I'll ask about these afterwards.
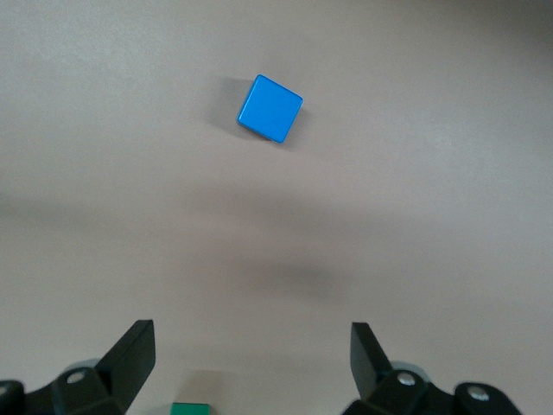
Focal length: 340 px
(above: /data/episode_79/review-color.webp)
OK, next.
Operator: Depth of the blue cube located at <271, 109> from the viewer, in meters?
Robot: around 0.321m
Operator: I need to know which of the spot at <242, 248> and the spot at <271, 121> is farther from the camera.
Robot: the spot at <242, 248>
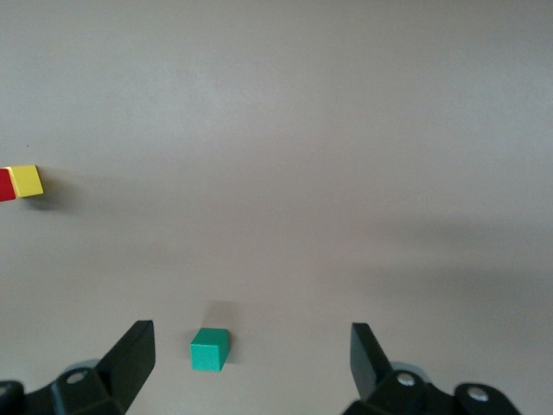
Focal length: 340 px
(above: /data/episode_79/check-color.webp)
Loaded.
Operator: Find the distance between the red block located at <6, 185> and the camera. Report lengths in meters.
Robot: around 0.513m
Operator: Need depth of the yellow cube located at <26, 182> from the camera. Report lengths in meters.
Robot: around 0.543m
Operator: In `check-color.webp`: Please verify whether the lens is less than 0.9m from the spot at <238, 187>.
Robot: yes
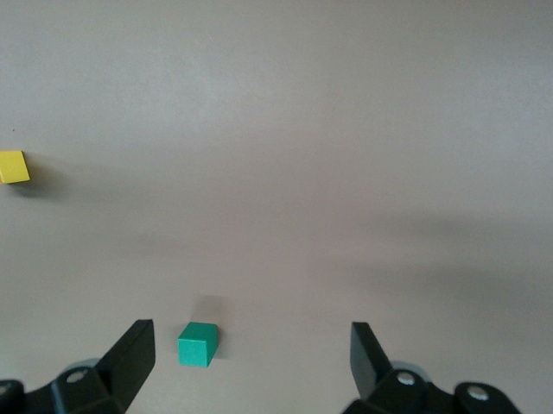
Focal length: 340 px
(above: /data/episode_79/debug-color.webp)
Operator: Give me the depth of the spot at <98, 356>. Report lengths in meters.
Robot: around 0.615m
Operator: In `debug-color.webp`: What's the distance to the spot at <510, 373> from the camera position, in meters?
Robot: around 0.520m
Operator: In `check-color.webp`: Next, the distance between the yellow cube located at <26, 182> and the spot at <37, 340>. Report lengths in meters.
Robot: around 0.316m
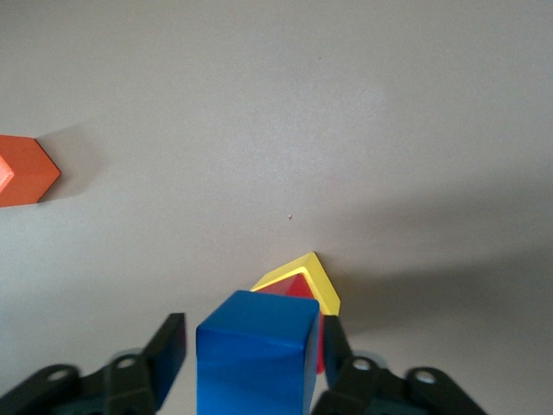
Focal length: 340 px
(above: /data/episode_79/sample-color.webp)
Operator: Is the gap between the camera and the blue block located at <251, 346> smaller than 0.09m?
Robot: no
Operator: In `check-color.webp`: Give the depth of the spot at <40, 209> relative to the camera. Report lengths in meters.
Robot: around 0.583m
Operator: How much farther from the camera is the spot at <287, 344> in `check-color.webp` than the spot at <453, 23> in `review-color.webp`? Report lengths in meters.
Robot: 0.191m
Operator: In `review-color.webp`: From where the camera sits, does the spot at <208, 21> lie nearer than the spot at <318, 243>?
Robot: yes
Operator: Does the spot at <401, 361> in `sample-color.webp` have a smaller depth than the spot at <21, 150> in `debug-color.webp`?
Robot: yes
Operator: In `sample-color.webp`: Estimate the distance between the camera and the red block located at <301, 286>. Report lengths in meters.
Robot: around 0.226m
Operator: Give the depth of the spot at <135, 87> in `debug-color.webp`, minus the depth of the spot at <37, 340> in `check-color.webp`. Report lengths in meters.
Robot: -0.137m
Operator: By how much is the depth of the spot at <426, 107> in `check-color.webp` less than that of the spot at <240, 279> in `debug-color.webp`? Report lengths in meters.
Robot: 0.076m
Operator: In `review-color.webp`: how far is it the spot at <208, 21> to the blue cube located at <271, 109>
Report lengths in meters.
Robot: around 0.116m
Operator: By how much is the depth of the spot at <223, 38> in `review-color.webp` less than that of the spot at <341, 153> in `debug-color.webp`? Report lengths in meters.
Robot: 0.139m
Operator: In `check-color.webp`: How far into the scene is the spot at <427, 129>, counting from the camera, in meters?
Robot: around 0.476m
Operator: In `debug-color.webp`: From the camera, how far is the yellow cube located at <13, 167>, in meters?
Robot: around 0.527m
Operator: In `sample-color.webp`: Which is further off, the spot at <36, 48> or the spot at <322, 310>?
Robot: the spot at <36, 48>
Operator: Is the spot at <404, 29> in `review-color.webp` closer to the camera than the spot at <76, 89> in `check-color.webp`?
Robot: yes
